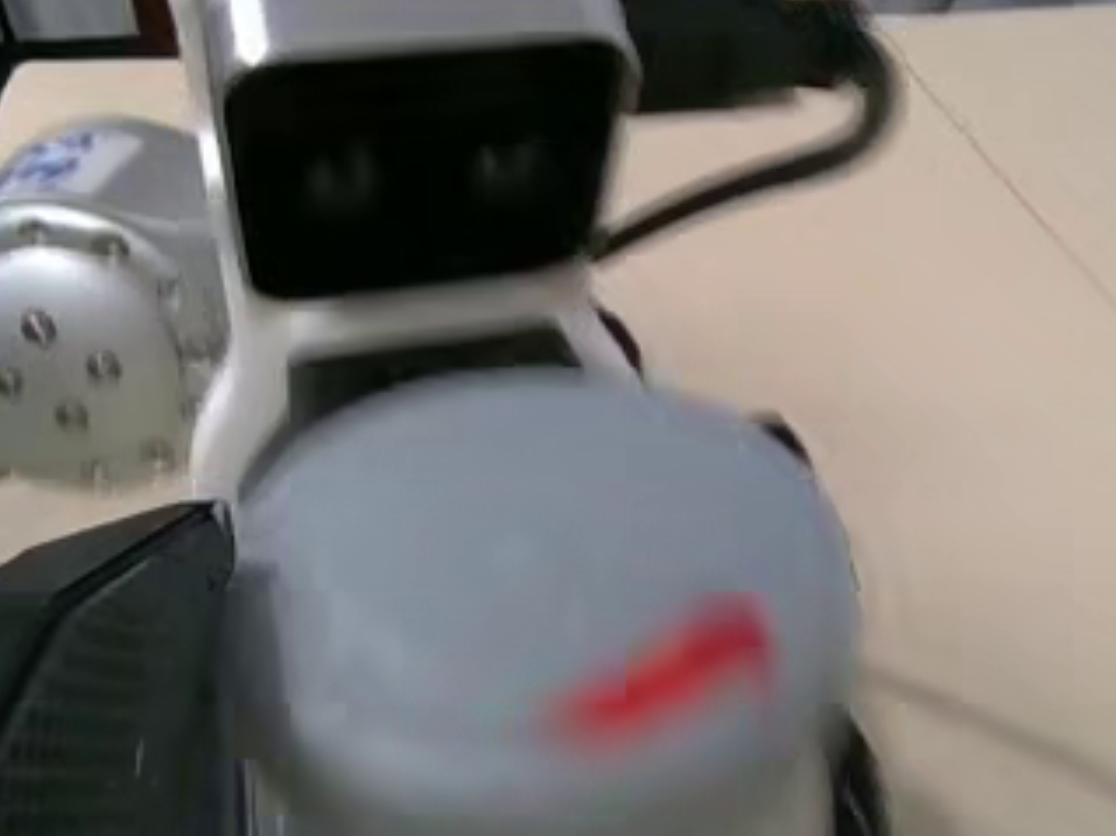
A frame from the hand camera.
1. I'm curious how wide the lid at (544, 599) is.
Maybe 4 cm.
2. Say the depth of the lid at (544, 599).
I'd say 9 cm.
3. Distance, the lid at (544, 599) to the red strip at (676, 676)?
About 1 cm, straight-line.
